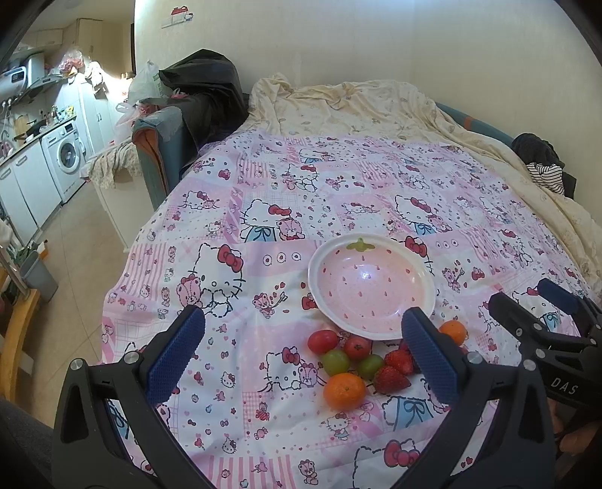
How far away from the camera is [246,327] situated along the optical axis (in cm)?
26.0

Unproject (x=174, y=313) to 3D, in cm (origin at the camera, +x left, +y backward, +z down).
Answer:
(17.2, -26.6, 9.6)

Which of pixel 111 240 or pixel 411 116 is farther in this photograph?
pixel 411 116

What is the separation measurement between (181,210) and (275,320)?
0.262 m

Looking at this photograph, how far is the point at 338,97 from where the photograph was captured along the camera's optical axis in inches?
48.51

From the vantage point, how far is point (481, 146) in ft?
2.515

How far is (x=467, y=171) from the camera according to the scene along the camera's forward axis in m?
0.685

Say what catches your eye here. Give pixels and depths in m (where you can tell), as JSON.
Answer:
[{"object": "Hello Kitty bedspread", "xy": [301, 202], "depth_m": 0.480}, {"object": "washing machine", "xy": [67, 158]}, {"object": "empty pink strawberry-pattern bowl", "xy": [370, 286], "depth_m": 0.343}, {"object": "orange", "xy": [344, 390], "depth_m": 0.190}]

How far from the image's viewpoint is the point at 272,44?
1.110 metres

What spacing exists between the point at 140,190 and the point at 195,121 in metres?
0.300

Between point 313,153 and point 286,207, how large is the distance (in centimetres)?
30.7

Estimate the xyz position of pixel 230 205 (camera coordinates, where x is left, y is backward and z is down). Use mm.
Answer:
(134, -414, -68)

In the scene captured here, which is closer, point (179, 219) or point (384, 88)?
point (179, 219)

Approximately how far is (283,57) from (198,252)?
4.948 feet

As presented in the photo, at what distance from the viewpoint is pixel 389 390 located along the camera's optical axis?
7.79 inches

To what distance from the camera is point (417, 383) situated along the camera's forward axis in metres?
0.211

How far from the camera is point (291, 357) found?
0.241m

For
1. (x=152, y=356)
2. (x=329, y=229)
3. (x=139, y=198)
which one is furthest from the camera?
(x=139, y=198)
